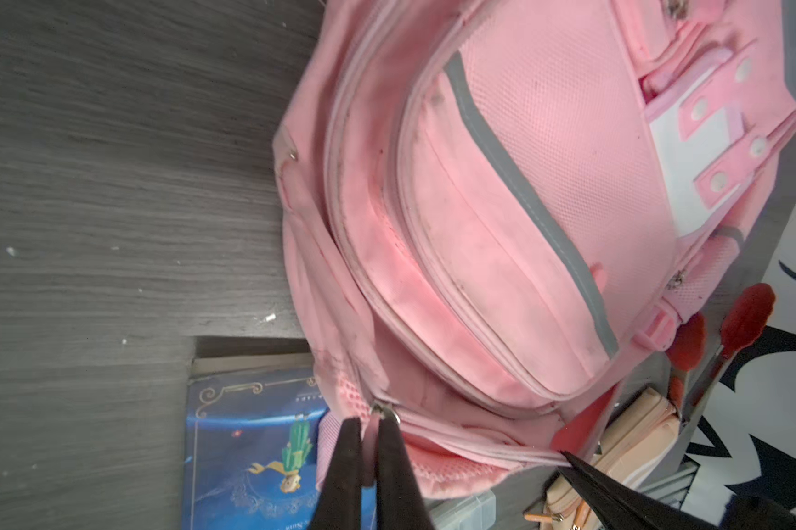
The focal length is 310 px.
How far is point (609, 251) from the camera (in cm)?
18.5
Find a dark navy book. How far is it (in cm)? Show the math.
Pixel: (255, 411)
Edges: (186, 456), (315, 461)
Apparent span = sqrt((315 - 186)^2 + (461 - 456)^2) = 129 px
True span: about 7.9 cm
Distance = focal length * true span / apparent span = 310 * 7.9 / 129 = 19.0 cm
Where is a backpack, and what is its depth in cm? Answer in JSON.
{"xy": [527, 155], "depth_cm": 14.6}
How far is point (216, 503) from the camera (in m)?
0.18
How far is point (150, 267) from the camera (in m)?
0.15
